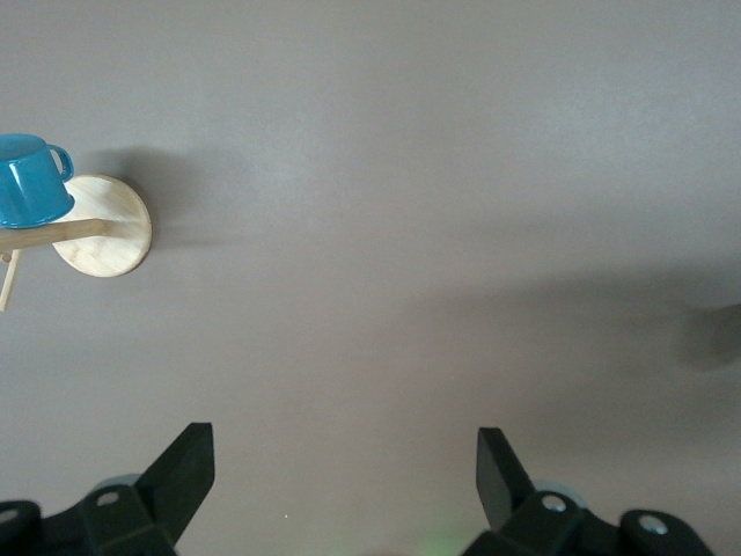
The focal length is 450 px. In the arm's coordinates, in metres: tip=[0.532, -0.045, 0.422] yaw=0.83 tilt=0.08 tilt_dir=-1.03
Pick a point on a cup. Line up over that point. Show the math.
Cup: pixel (35, 197)
Spot straight below the gripper: (373, 277)
Offset right in the picture ≈ -0.324 m
Offset up in the picture ≈ 0.107 m
Picture right, in the arm's axes = (cos(yaw), sin(yaw)) = (cos(0.83), sin(0.83)) = (0.675, 0.738)
Picture up, in the arm's axes = (-sin(yaw), cos(yaw)) = (-0.738, 0.675)
Move = offset right · picture right + offset up · picture up = -0.324 · (0.675, 0.738) + 0.107 · (-0.738, 0.675) = (-0.298, -0.167) m
Target = tip + move = (0.532, -0.045) + (-0.298, -0.167) = (0.234, -0.212) m
Distance to move = √((-0.298)² + (-0.167)²) = 0.342 m
Lined up before moving (within 0.02 m)? 0.342 ≥ 0.02, so no
